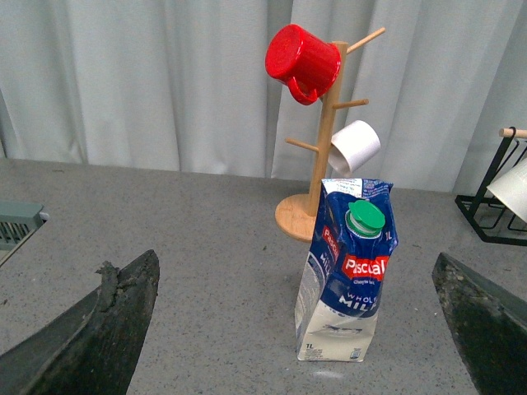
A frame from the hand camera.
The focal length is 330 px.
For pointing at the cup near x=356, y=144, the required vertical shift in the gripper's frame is down.
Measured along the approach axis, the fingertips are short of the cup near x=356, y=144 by 40.4 cm.
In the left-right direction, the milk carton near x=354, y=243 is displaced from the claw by 6.5 cm right.
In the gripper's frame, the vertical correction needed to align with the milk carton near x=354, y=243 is 9.7 cm down.
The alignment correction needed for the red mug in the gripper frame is 3.4 cm right and 1.9 cm up.
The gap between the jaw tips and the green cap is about 18.5 cm.
